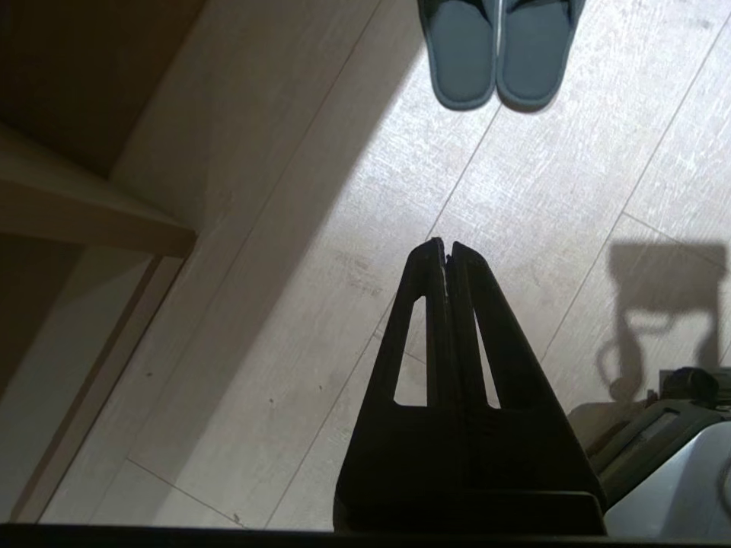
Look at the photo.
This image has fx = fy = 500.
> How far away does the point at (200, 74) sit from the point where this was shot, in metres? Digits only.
0.64
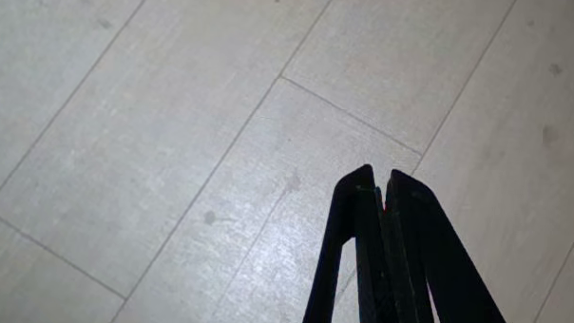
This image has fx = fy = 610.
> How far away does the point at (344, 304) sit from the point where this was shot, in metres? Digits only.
0.68
